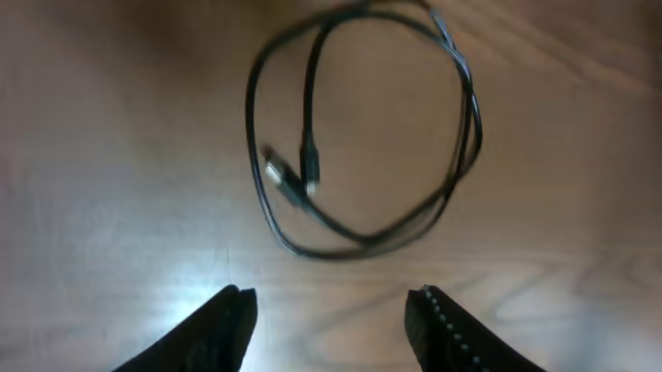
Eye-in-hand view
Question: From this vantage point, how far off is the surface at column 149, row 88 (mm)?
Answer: 169 mm.

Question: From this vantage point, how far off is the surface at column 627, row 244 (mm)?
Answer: 405 mm.

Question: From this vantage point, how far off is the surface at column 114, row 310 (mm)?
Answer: 183 mm.

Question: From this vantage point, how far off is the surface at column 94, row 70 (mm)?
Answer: 158 mm.

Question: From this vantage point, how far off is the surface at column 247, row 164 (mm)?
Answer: 197 mm.

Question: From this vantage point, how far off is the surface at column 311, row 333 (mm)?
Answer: 240 mm.

